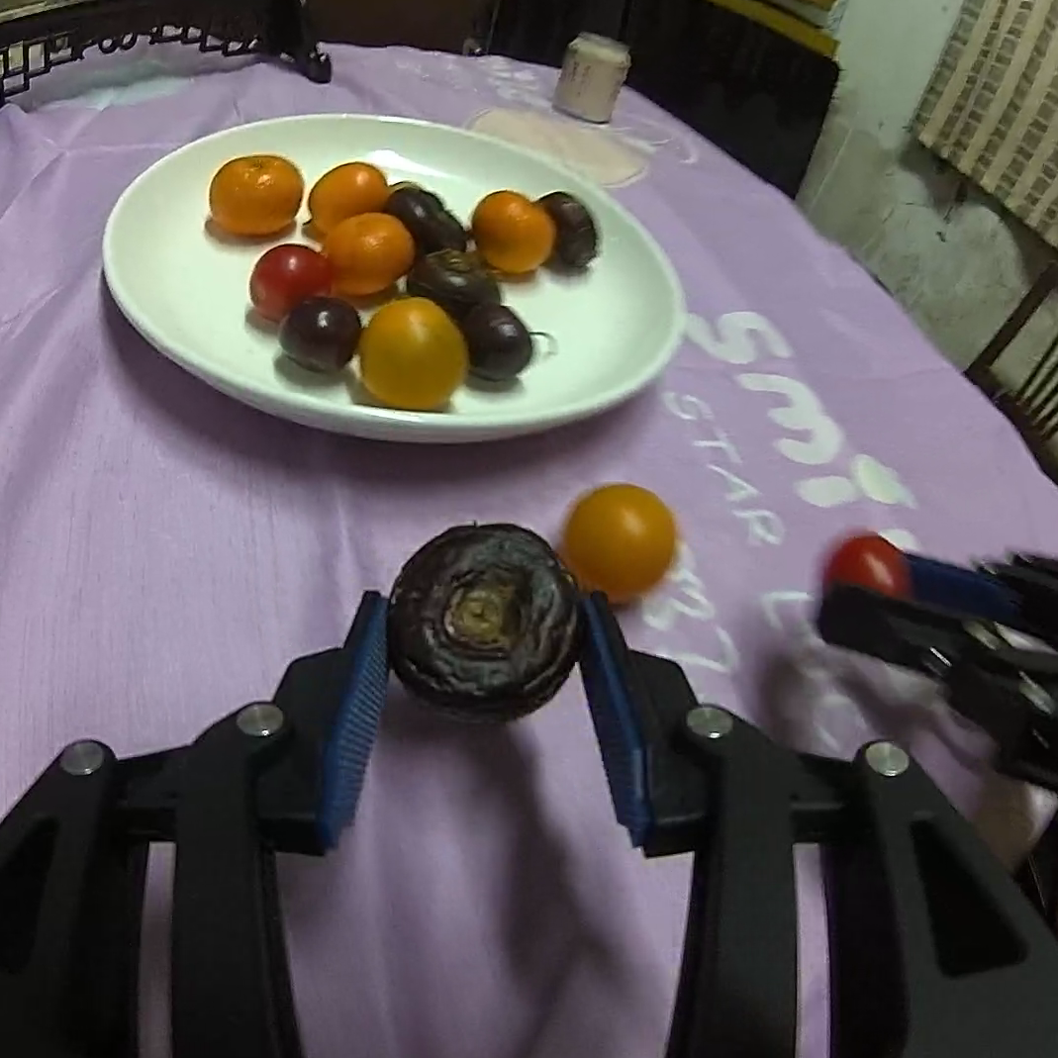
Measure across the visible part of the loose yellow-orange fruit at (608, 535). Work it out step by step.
Physical size ≈ 3.5 cm
Edges: (568, 512), (670, 571)
Apparent size = √((670 − 568)² + (571 − 512)²) = 118 px
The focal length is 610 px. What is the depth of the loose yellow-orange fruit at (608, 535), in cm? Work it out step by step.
Depth = focal length × physical size ÷ apparent size = 610 × 3.5 ÷ 118 = 18.1 cm
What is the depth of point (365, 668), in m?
0.096
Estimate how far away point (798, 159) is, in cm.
139.8
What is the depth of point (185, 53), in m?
0.439
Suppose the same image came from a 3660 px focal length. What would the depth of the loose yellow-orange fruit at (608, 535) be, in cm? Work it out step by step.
Depth = focal length × physical size ÷ apparent size = 3660 × 3.5 ÷ 118 = 108.6 cm
